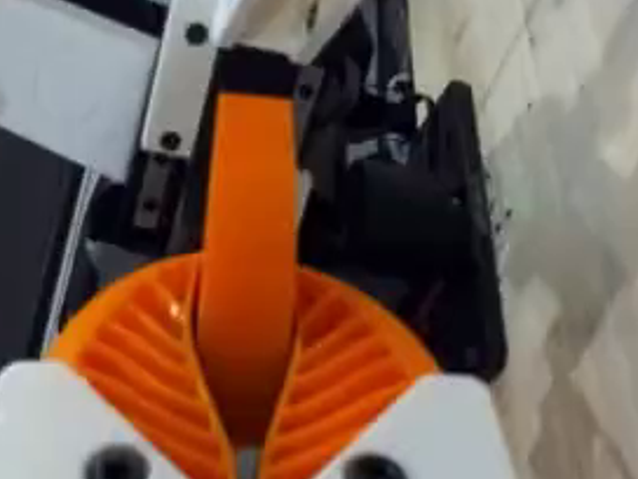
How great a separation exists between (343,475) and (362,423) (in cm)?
2.0

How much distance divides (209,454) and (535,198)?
0.321 m

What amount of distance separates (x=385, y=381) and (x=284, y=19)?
0.485 ft

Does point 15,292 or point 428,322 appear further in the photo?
point 15,292

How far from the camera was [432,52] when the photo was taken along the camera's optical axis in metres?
0.620

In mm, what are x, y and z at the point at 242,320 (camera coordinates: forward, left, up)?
(169, 15, -16)

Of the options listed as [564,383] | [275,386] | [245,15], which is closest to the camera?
[275,386]

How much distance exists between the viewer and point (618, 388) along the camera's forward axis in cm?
34.6

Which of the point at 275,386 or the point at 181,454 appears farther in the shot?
the point at 275,386

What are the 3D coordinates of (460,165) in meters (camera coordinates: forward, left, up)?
(0.502, -0.079, 0.042)

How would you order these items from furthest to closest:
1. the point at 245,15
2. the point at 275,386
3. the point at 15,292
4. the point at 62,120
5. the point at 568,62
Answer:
the point at 15,292 → the point at 568,62 → the point at 62,120 → the point at 245,15 → the point at 275,386

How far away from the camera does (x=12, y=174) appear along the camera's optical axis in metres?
2.696

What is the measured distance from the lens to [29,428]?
141 mm

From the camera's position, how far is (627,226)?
364 mm

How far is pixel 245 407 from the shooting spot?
169 millimetres

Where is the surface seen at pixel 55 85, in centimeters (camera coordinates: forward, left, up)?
(33.6, 10.6, 6.2)

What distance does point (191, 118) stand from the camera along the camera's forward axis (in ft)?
0.996

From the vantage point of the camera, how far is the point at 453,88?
1.768 feet

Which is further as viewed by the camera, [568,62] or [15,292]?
[15,292]

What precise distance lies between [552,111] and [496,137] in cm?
5.5

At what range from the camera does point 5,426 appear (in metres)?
0.141

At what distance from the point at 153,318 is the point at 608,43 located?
30.8 cm

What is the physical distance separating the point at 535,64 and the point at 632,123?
10.5 cm
